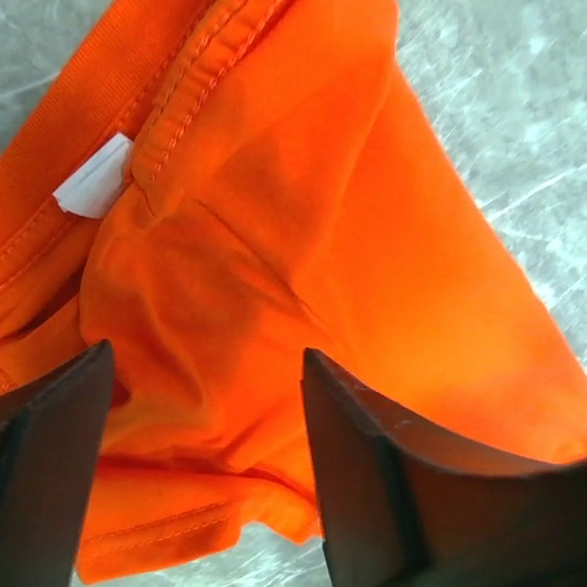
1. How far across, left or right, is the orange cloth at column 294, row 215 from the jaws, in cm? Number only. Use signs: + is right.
+3
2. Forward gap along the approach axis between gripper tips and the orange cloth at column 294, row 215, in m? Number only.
0.04
